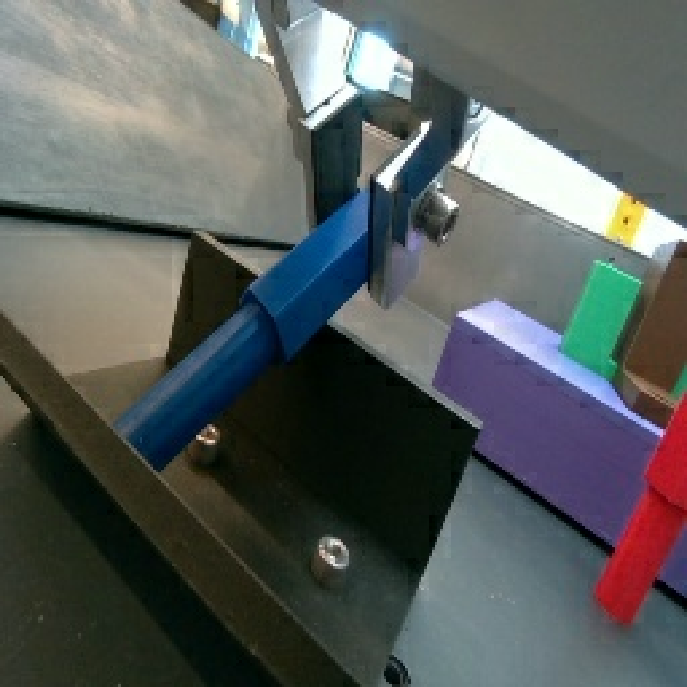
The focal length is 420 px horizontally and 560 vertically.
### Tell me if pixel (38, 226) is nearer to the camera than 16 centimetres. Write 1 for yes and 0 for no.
0

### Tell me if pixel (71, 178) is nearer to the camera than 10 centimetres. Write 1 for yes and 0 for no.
0

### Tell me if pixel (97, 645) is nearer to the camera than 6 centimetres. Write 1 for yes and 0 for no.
0

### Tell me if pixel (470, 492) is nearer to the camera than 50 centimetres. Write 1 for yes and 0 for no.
1

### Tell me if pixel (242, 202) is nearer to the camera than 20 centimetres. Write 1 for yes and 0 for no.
0

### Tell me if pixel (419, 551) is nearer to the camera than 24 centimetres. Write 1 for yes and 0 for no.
1

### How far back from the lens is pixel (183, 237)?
35.9 centimetres

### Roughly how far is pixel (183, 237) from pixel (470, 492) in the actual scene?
27.8 centimetres

